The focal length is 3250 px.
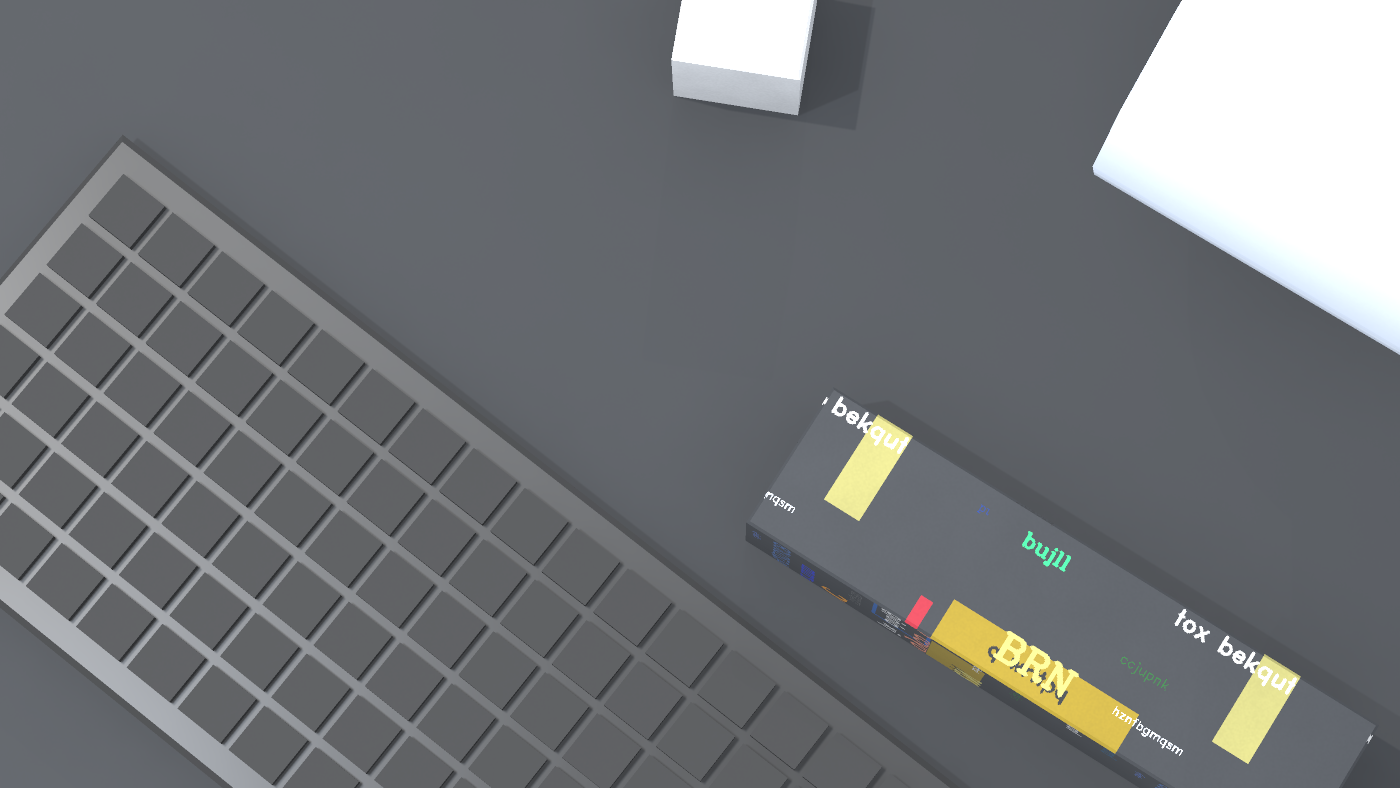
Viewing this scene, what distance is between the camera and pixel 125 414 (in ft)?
3.102

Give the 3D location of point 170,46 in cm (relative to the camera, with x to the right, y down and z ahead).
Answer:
(-16.0, -10.5, 98.2)

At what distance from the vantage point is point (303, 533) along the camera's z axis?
93.5 centimetres

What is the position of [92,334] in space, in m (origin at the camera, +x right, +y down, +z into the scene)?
(-0.177, -0.017, 0.947)

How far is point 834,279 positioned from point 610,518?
0.327 ft

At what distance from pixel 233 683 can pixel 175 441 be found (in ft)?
0.239

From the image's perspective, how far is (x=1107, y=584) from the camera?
911mm

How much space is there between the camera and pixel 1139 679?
906mm

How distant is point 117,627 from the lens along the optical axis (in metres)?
0.930

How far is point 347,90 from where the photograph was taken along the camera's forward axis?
3.211 ft

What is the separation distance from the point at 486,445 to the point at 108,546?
0.369ft

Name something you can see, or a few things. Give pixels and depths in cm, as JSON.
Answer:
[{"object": "box", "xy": [1043, 616], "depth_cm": 91.0}]

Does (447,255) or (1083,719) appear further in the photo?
(447,255)

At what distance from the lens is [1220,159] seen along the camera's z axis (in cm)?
58.9

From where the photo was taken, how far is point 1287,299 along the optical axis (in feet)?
3.160

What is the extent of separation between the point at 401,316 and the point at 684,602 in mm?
122
